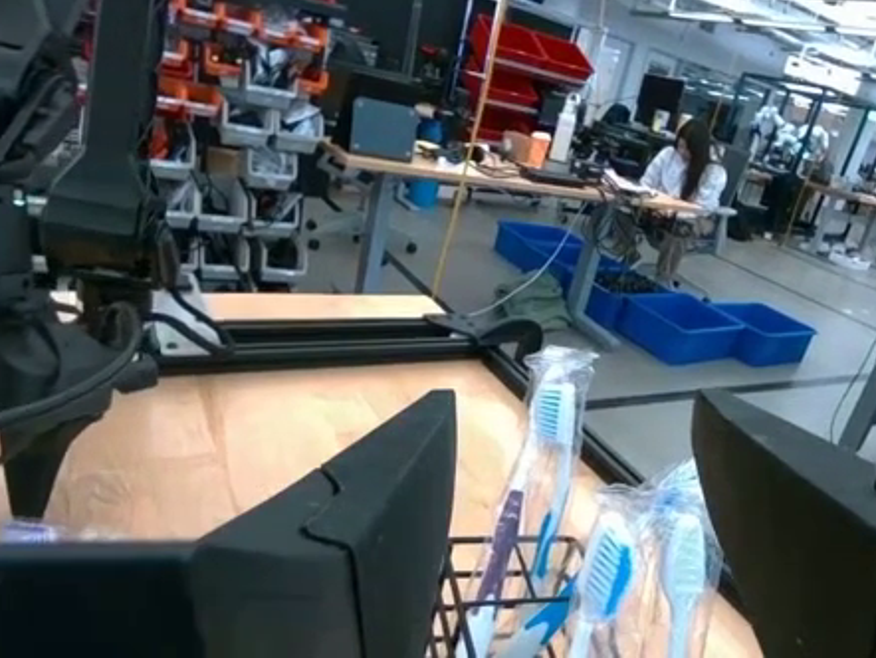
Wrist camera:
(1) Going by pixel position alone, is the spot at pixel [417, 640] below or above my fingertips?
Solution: Below.
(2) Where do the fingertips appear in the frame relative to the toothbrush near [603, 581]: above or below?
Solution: Above.
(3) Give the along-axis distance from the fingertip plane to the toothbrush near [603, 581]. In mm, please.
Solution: Approx. 61 mm.
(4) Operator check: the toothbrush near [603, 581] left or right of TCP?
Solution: Right.
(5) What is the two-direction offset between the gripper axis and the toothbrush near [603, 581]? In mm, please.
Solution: Right 18 mm; down 97 mm.
